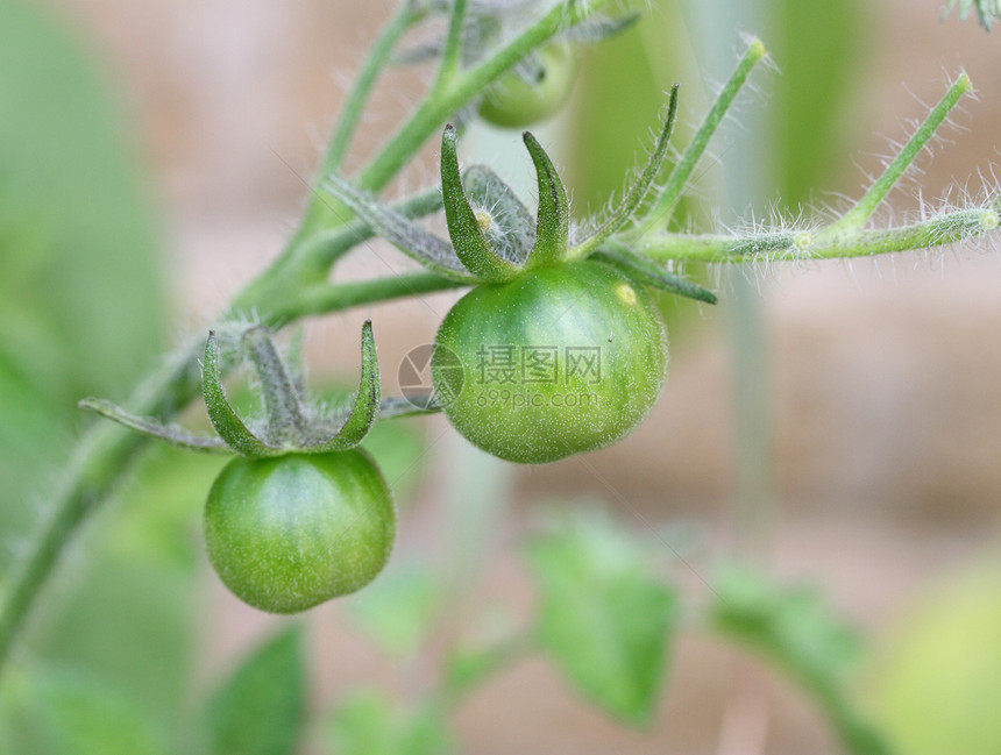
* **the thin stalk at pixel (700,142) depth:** 12.5 centimeters
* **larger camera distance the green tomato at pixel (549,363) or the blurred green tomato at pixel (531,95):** the blurred green tomato
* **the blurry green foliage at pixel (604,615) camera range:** 19.9 centimeters
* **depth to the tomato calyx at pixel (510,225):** 12.9 centimeters
